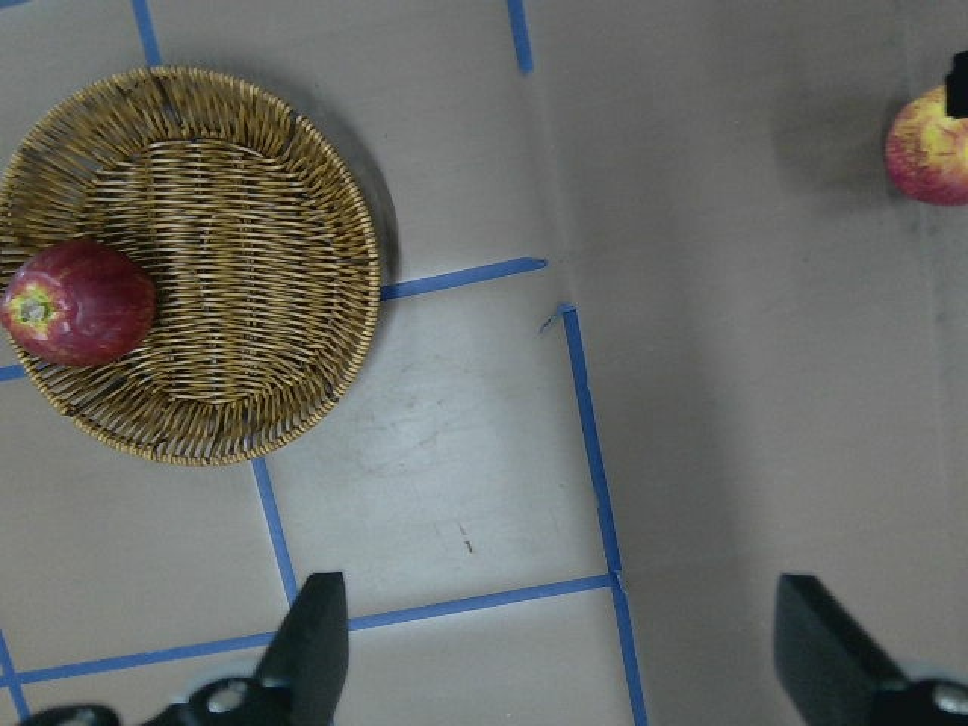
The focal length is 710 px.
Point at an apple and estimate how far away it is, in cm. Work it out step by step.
Pixel: (79, 303)
Opposite edges: (51, 361), (108, 248)
Size in the image = sqrt((108 - 51)^2 + (361 - 248)^2) = 127 px
True size: about 7.7 cm
Depth = focal length * true size / size in the image = 710 * 7.7 / 127 = 43.0 cm
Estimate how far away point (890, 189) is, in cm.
46.2
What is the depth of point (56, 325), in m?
0.414
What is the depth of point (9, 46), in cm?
46.1
